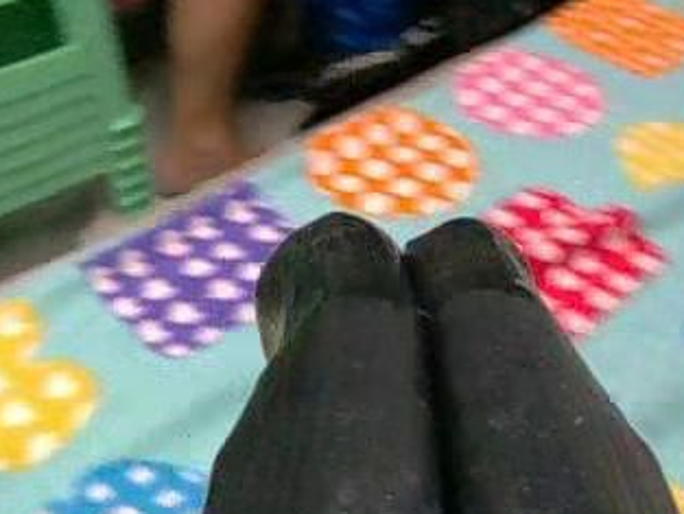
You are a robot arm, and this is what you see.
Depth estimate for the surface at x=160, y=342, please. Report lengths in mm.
Approximately 540 mm.

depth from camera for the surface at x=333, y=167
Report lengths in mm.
Maybe 675 mm.

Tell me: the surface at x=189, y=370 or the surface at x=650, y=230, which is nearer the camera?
The closer one is the surface at x=189, y=370.

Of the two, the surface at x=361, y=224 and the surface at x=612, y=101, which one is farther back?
I'd go with the surface at x=612, y=101.

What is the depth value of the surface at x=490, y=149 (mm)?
Maybe 708 mm.

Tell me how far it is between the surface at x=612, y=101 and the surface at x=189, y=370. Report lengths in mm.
They're about 453 mm apart.

